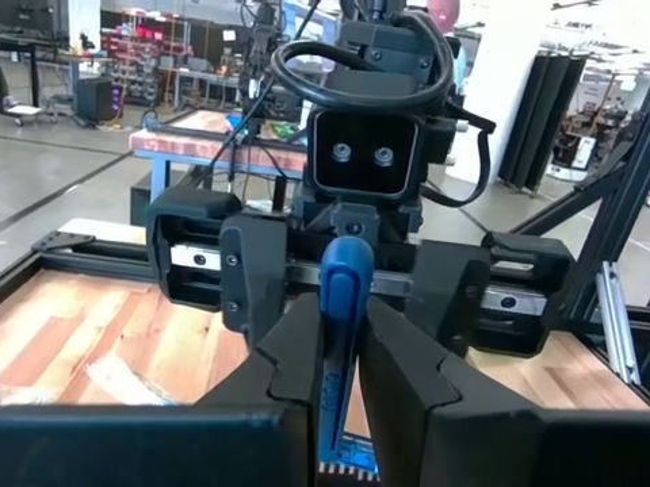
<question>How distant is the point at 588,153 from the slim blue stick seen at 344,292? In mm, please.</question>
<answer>5204 millimeters</answer>
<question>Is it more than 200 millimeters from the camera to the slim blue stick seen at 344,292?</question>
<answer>no</answer>
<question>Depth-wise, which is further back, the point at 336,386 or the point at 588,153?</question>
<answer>the point at 588,153</answer>
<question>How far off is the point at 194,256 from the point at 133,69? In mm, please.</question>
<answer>4379 millimeters</answer>
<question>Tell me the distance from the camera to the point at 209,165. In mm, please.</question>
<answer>1404 millimeters</answer>
